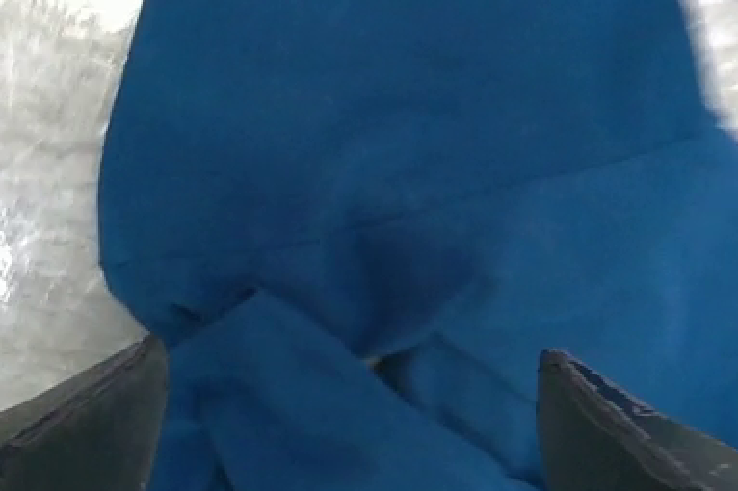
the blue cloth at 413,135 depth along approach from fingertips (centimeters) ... 12
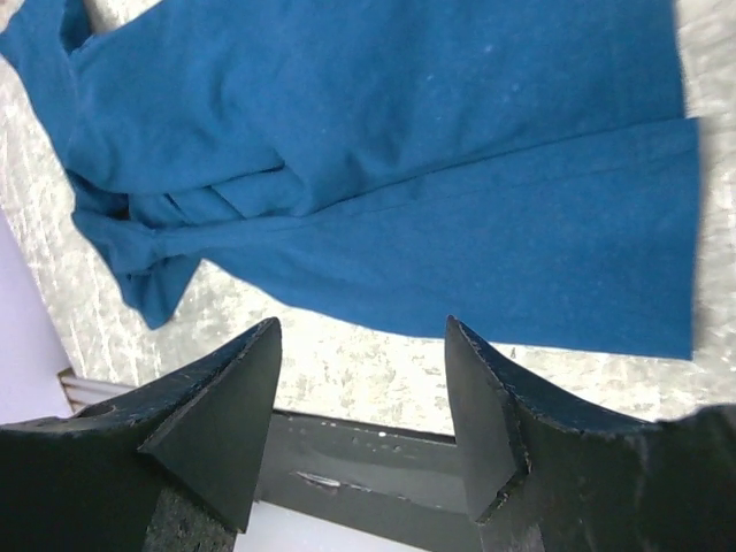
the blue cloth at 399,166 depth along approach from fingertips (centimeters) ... 15
